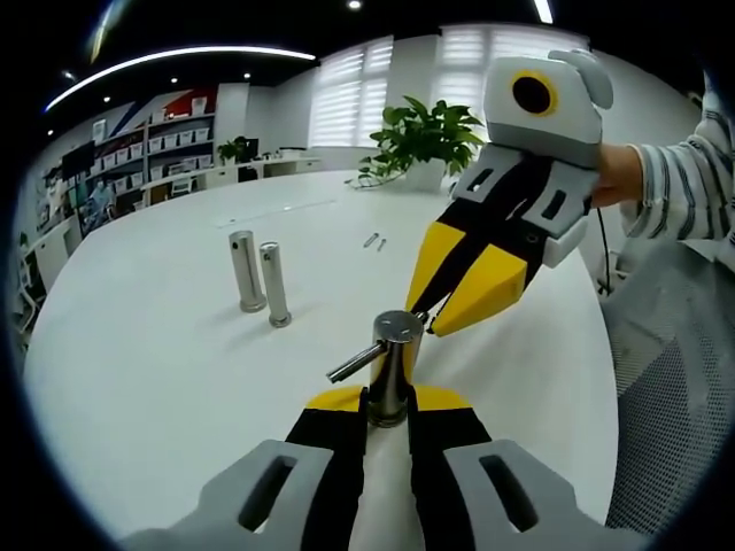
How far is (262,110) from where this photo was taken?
3630 millimetres

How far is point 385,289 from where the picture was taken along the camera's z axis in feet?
0.772

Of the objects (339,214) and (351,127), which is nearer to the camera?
(339,214)

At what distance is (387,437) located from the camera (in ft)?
0.358

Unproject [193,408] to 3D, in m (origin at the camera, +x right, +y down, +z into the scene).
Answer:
(-0.113, 0.076, 0.097)

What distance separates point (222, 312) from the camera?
0.174 meters

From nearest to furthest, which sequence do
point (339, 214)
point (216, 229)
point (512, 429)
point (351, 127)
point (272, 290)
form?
point (512, 429) < point (272, 290) < point (216, 229) < point (339, 214) < point (351, 127)

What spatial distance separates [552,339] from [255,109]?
5.548 m

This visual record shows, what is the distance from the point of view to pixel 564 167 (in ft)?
0.340

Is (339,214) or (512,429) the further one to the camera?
(339,214)

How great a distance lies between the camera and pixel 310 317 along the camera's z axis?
0.616ft

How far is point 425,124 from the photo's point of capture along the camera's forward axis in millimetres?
716

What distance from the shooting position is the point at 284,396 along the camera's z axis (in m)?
0.122

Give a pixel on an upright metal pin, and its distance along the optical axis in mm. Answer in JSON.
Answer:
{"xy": [391, 365], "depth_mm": 98}

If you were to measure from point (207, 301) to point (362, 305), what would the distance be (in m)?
0.148

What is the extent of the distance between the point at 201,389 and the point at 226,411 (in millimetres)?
26

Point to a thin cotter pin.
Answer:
(354, 363)

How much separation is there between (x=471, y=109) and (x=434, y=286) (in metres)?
2.652

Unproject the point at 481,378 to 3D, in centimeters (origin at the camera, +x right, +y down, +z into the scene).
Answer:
(6.7, 6.7, 14.9)
